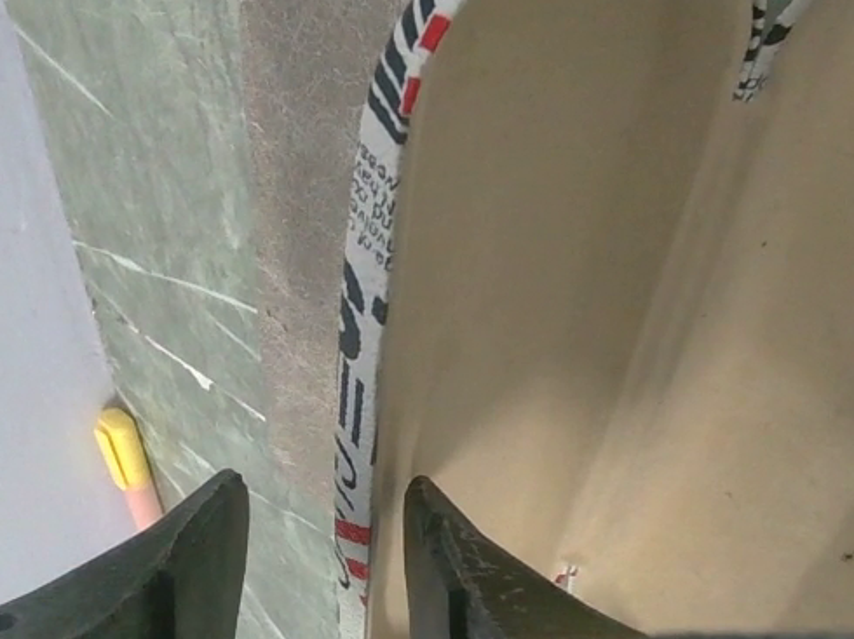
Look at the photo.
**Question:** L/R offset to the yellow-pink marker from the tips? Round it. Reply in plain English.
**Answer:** To line the gripper up with the yellow-pink marker, it needs to move 12 centimeters to the left.

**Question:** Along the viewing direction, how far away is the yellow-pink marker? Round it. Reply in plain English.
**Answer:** The yellow-pink marker lies at roughly 40 centimeters from the camera.

